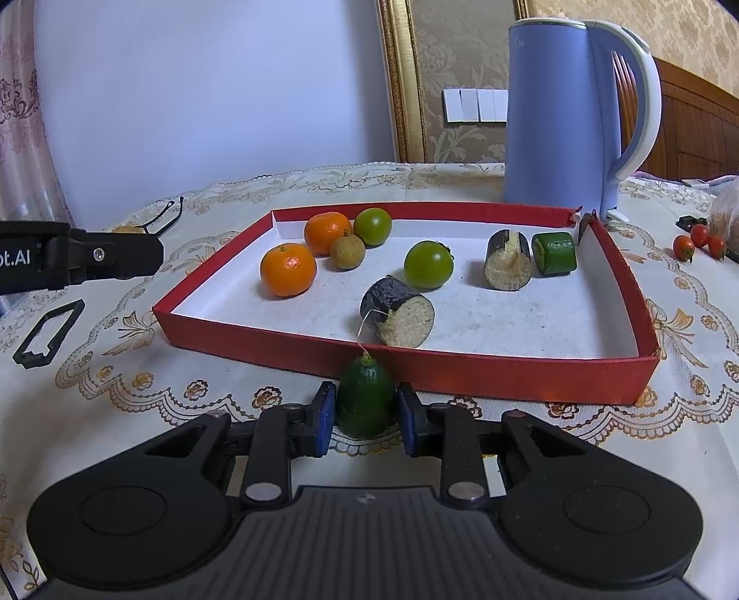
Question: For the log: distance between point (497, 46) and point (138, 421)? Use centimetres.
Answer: roughly 98.6 cm

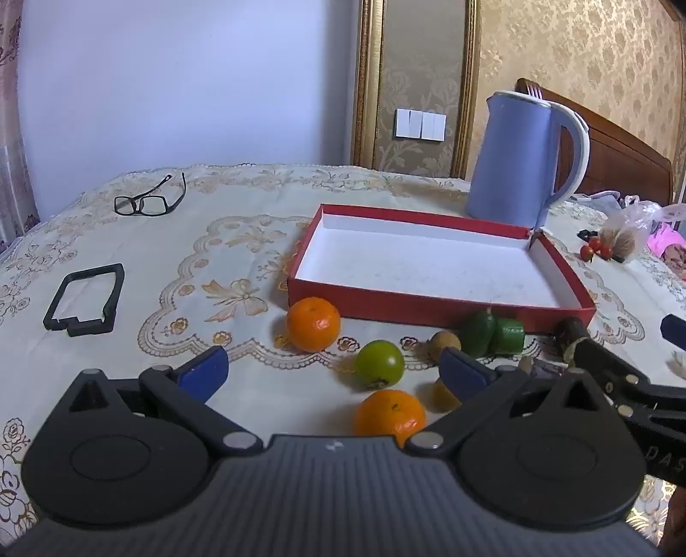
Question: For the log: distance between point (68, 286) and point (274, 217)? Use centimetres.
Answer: roughly 30.5 cm

